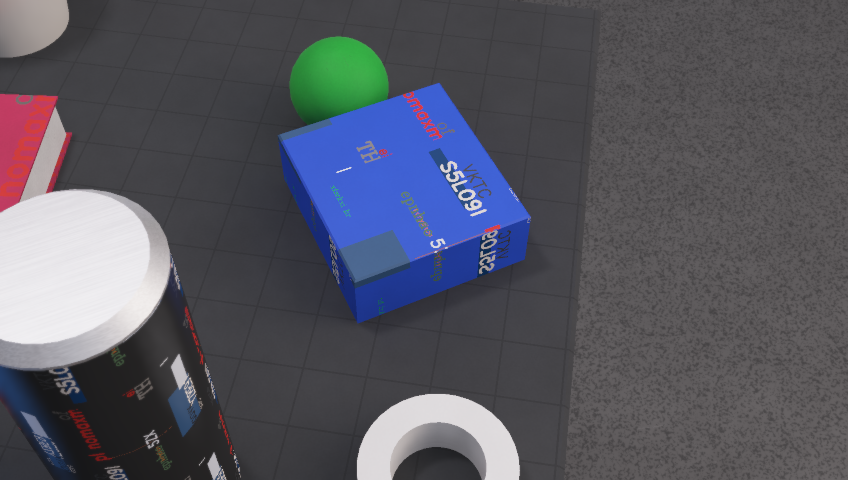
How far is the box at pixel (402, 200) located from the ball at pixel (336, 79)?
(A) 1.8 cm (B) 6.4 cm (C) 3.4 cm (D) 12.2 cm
(B)
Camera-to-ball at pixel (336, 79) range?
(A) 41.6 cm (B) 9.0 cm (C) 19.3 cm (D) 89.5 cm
(A)
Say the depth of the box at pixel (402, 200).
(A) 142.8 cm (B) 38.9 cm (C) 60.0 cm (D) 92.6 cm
(B)
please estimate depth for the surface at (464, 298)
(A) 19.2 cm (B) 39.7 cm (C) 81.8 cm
(B)
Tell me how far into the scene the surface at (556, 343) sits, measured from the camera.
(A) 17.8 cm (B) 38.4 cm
(B)
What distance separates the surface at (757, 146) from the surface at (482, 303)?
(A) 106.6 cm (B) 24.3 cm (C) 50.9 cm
(A)
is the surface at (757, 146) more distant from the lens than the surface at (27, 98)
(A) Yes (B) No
(A)
